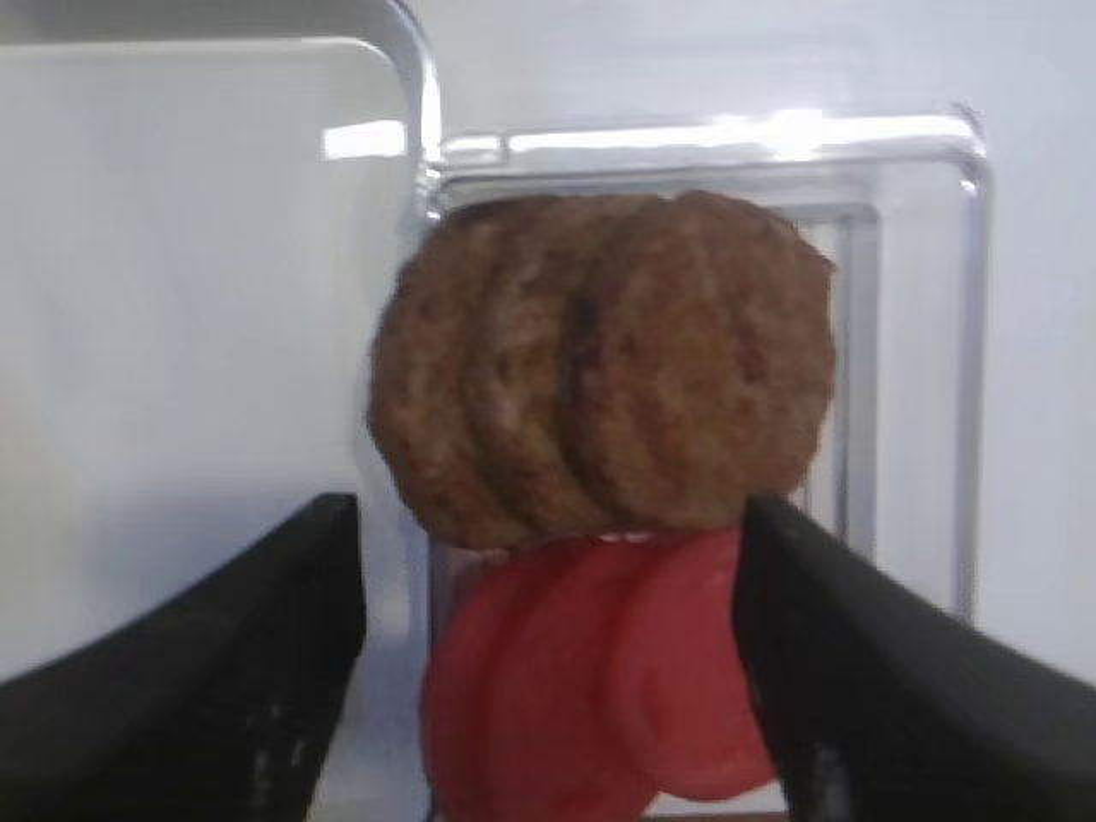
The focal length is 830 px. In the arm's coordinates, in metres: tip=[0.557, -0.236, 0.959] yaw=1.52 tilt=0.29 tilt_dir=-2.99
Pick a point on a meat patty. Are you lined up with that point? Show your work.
Meat patty: at (416, 420)
Going straight down, the gripper lands at: (566, 467)
Gap right in the image ≈ -0.033 m
Gap up in the image ≈ 0.011 m
Image right, in the arm's axes = (cos(yaw), sin(yaw)) = (cos(1.52), sin(1.52)) = (0.051, 0.999)
Image up, in the arm's axes = (-sin(yaw), cos(yaw)) = (-0.999, 0.051)
Move = gap right × image right + gap up × image up = -0.033 × (0.051, 0.999) + 0.011 × (-0.999, 0.051) = (-0.013, -0.032) m
Goal = tip + move = (0.557, -0.236) + (-0.013, -0.032) = (0.544, -0.268) m
Distance to move = √((-0.013)² + (-0.032)²) = 0.035 m
Lined up (within 0.02 m)? 0.035 ≥ 0.02, so no
